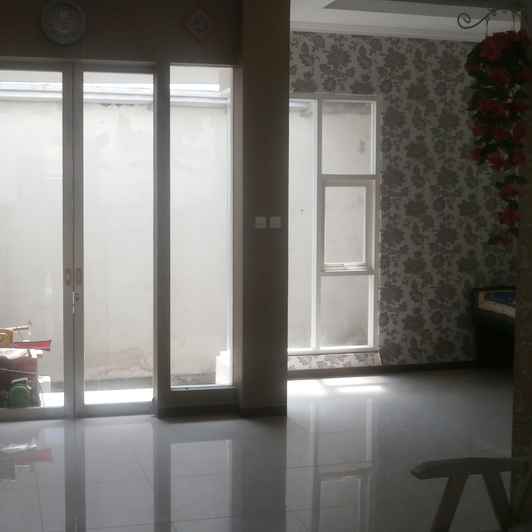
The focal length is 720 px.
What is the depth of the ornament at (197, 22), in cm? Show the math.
Opposite edges: (191, 13), (209, 34)
Physical span: about 19.7 cm
Span in the image = sqrt((209 - 191)^2 + (34 - 13)^2) = 28 px
Depth = focal length * physical span / span in the image = 720 * 19.7 / 28 = 506.6 cm
